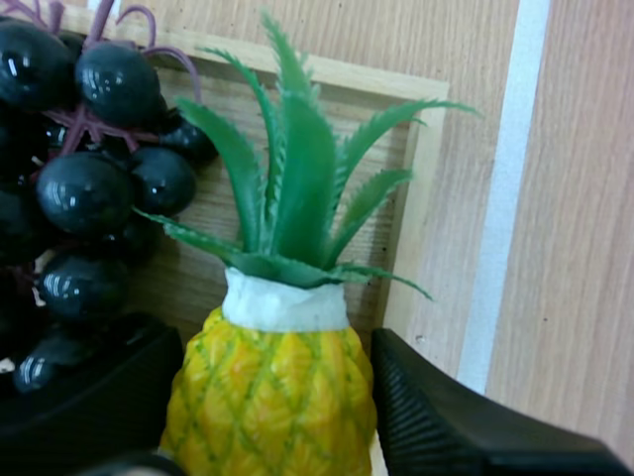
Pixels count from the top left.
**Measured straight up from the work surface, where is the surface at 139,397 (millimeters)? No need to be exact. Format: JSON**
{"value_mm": 53}

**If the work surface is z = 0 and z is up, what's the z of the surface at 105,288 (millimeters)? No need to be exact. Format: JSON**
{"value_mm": 49}

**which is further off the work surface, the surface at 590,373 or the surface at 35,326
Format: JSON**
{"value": "surface at 35,326"}

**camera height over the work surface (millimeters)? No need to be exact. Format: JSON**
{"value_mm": 147}

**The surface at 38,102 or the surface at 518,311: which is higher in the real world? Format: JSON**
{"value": "surface at 38,102"}

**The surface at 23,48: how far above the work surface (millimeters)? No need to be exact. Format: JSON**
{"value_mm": 51}

